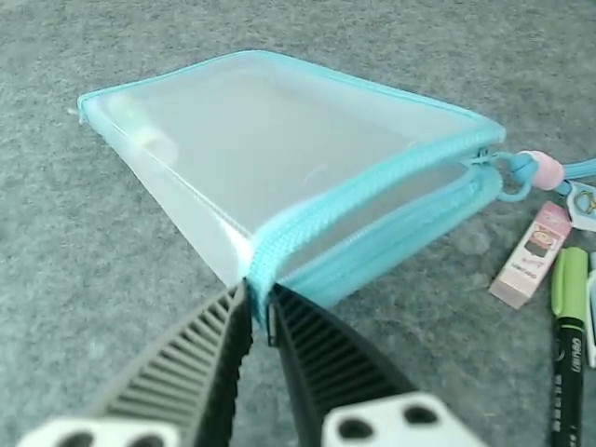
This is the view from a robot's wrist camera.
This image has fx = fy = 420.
Measure how far the pink bead located at x=545, y=169 and the spot at x=507, y=112 are from each other. I need it in centimetres.
Answer: 5.8cm
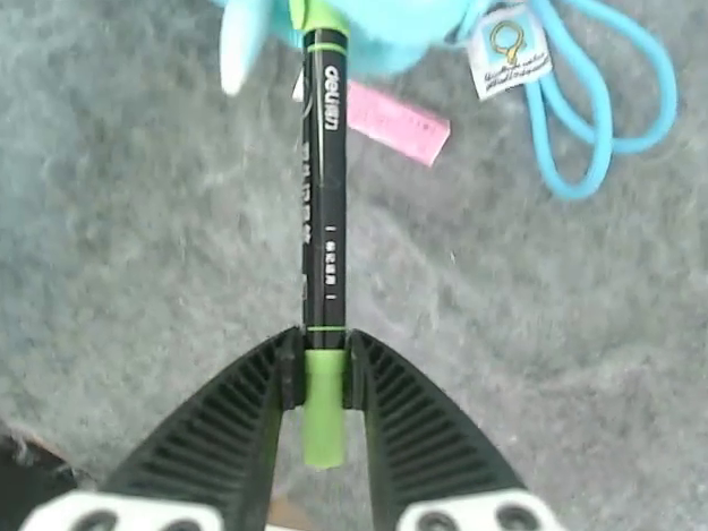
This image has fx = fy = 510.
Measure how far the pink eraser located at x=397, y=125 and the small tag located at x=511, y=52 are from each other. I need it in centimetres.
Answer: 5.0cm
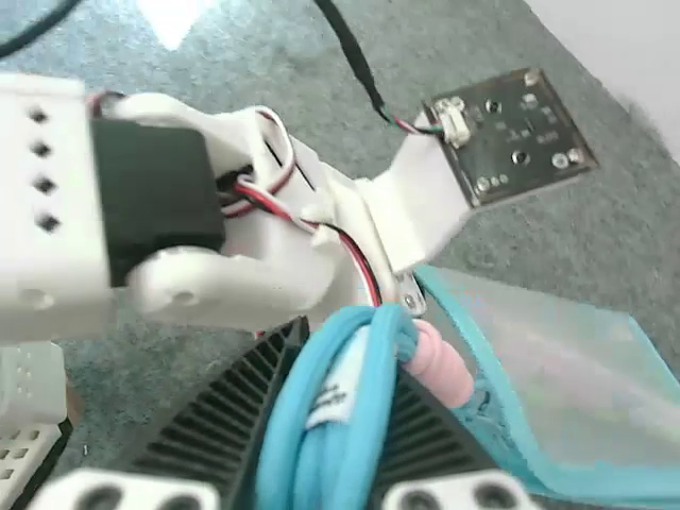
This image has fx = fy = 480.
Measure how far the spot at x=409, y=56 and the strap located at x=340, y=394 are from each other. I need it in centimetres.
Answer: 41.4cm
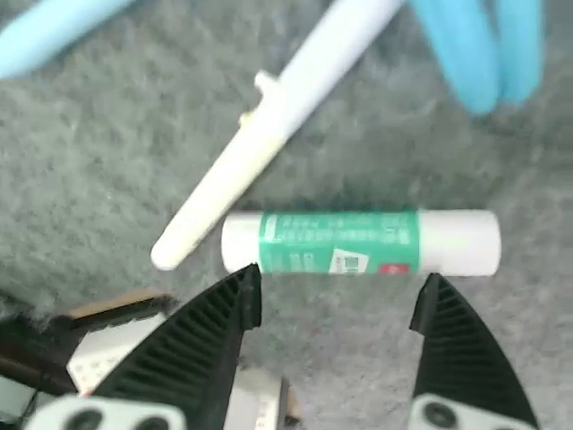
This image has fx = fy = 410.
Measure how far the green-and-white glue stick located at x=358, y=241 and the spot at x=181, y=409 are from each other. I need it in centimetres.
Answer: 7.9cm
